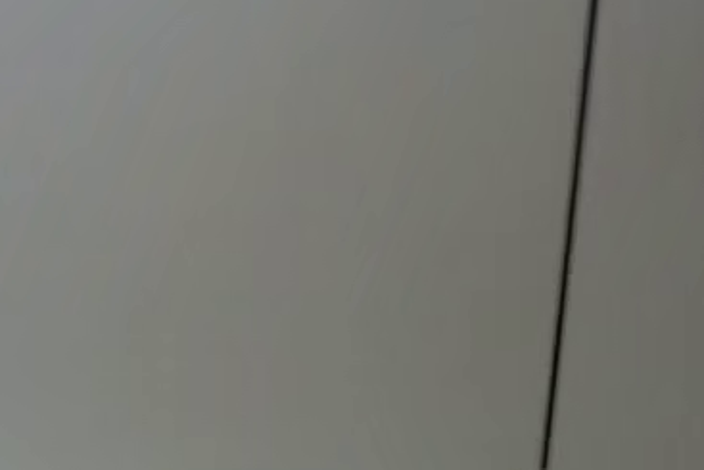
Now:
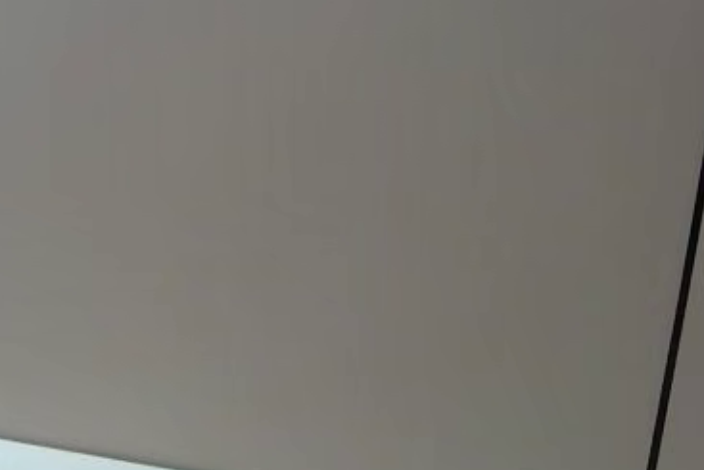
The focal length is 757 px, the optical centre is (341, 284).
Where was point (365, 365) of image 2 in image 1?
out of view
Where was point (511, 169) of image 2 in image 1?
[388, 337]
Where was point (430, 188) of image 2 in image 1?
[317, 353]
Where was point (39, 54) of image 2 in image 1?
out of view
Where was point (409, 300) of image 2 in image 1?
[300, 452]
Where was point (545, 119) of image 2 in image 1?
[416, 296]
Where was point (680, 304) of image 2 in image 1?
[540, 453]
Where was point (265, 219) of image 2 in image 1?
[165, 378]
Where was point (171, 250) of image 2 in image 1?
[73, 406]
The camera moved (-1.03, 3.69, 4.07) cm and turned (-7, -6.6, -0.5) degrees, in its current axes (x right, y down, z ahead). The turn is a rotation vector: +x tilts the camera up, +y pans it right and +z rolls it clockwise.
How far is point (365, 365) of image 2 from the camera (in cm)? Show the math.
Match in image 1: out of view, so can't triangulate
Estimated depth ~ 45.4 cm
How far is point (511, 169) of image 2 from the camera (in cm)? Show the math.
Match in image 1: (388, 337)
Lens distortion: small
Without the rotation = (388, 337) rotated by (7, 6.6, 0.5) degrees = (476, 245)
Parallax in y = 245 - 169 = 76 px
Pixels from centre = 245 - 284 = -39 px
Depth = (focal length * move down - pixels from centre * move ahead) / parallax = (757 * 3.69 - (-39) * 4.07) / 76 = (2793.33 - (-158.73)) / 76 = 2952.06 / 76 = 38.8 cm
